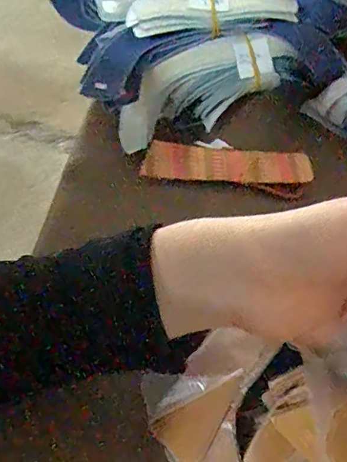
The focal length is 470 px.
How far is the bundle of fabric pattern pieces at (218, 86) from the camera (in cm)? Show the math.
Edge pixels: (119, 135), (296, 53)
Physical span ≈ 16.2 cm
Apparent span = √((296 - 119)² + (135 - 53)²) = 195 px
Distance from the camera = focal length · physical span / apparent span = 470 · 16.2 / 195 = 39.0 cm
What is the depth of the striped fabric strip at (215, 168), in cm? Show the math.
Edge pixels: (142, 161), (314, 177)
Physical span ≈ 14.0 cm
Apparent span = √((314 - 142)² + (177 - 161)²) = 173 px
Distance from the camera = focal length · physical span / apparent span = 470 · 14.0 / 173 = 38.0 cm
